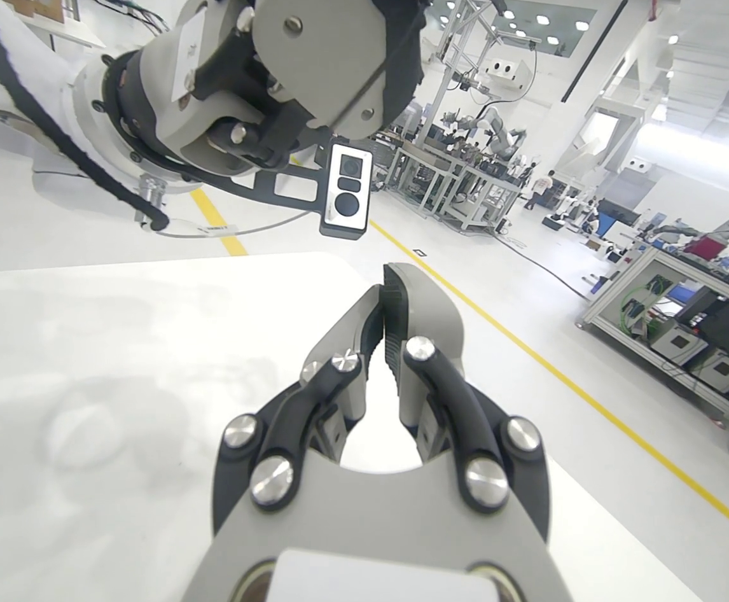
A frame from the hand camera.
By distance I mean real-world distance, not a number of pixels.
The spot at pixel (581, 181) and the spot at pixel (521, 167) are 2.73 m apart.
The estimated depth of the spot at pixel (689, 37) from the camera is 3.06 m.
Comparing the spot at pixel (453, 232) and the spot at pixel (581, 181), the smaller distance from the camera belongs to the spot at pixel (453, 232).
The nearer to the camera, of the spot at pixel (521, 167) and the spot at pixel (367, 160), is the spot at pixel (367, 160).
